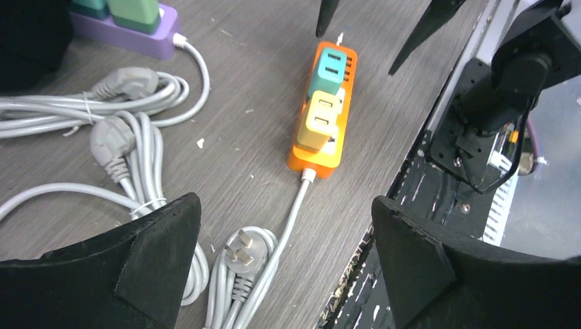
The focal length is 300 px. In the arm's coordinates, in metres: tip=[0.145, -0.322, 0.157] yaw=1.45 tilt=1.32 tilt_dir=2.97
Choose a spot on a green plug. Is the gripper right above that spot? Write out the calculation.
Green plug: pixel (133, 17)
Going straight down, the gripper lands at: (261, 242)
Gap right in the image ≈ -0.138 m
Gap up in the image ≈ 0.205 m
Image right, in the arm's axes = (cos(yaw), sin(yaw)) = (cos(1.45), sin(1.45)) = (0.121, 0.993)
Image up, in the arm's axes = (-sin(yaw), cos(yaw)) = (-0.993, 0.121)
Move = gap right * image right + gap up * image up = -0.138 * (0.121, 0.993) + 0.205 * (-0.993, 0.121) = (-0.220, -0.112) m
Goal = tip + move = (0.145, -0.322) + (-0.220, -0.112) = (-0.075, -0.434) m
Length of the move = sqrt((-0.220)^2 + (-0.112)^2) = 0.247 m
Lined up (within 0.02 m)? 0.247 >= 0.02, so no
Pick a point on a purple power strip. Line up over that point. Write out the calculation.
Purple power strip: pixel (154, 44)
Going straight down, the gripper lands at: (261, 242)
Gap right in the image ≈ -0.123 m
Gap up in the image ≈ 0.203 m
Image right, in the arm's axes = (cos(yaw), sin(yaw)) = (cos(1.45), sin(1.45)) = (0.121, 0.993)
Image up, in the arm's axes = (-sin(yaw), cos(yaw)) = (-0.993, 0.121)
Move = gap right * image right + gap up * image up = -0.123 * (0.121, 0.993) + 0.203 * (-0.993, 0.121) = (-0.216, -0.098) m
Goal = tip + move = (0.145, -0.322) + (-0.216, -0.098) = (-0.071, -0.420) m
Length of the move = sqrt((-0.216)^2 + (-0.098)^2) = 0.237 m
Lined up before moving (within 0.02 m)? 0.237 >= 0.02, so no
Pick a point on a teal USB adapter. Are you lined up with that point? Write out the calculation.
Teal USB adapter: pixel (327, 77)
Going straight down, the gripper lands at: (261, 242)
Gap right in the image ≈ 0.048 m
Gap up in the image ≈ 0.141 m
Image right, in the arm's axes = (cos(yaw), sin(yaw)) = (cos(1.45), sin(1.45)) = (0.121, 0.993)
Image up, in the arm's axes = (-sin(yaw), cos(yaw)) = (-0.993, 0.121)
Move = gap right * image right + gap up * image up = 0.048 * (0.121, 0.993) + 0.141 * (-0.993, 0.121) = (-0.134, 0.065) m
Goal = tip + move = (0.145, -0.322) + (-0.134, 0.065) = (0.011, -0.257) m
Length of the move = sqrt((-0.134)^2 + 0.065^2) = 0.149 m
Lined up (within 0.02 m)? 0.149 >= 0.02, so no
